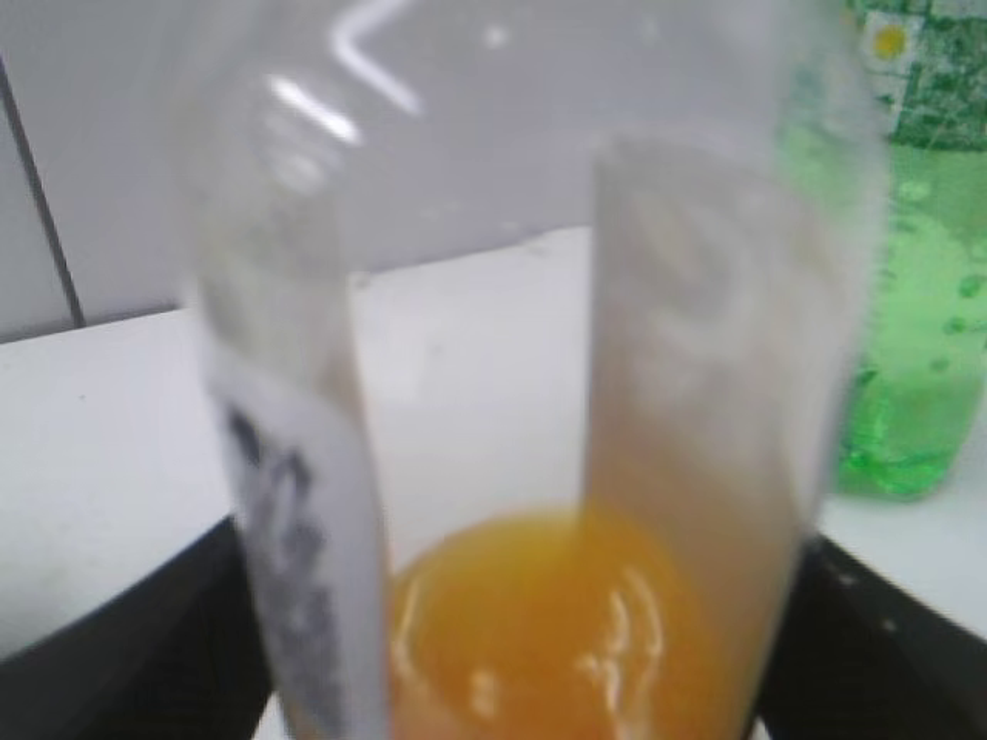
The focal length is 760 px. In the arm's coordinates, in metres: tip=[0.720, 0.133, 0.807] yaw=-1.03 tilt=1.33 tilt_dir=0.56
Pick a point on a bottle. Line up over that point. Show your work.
Bottle: at (525, 387)
Where the gripper would land: (518, 709)
Gap right in the picture ≈ 0.005 m
Gap up in the picture ≈ 0.116 m
Picture right, in the arm's axes = (cos(yaw), sin(yaw)) = (cos(-1.03), sin(-1.03)) = (0.515, -0.857)
Picture up, in the arm's axes = (-sin(yaw), cos(yaw)) = (0.857, 0.515)
Move = gap right × picture right + gap up × picture up = 0.005 × (0.515, -0.857) + 0.116 × (0.857, 0.515) = (0.102, 0.055) m
New position = tip + move = (0.720, 0.133) + (0.102, 0.055) = (0.822, 0.188) m
Distance to move = √(0.102² + 0.055²) = 0.116 m
Lined up already (within 0.02 m)? 0.116 ≥ 0.02, so no
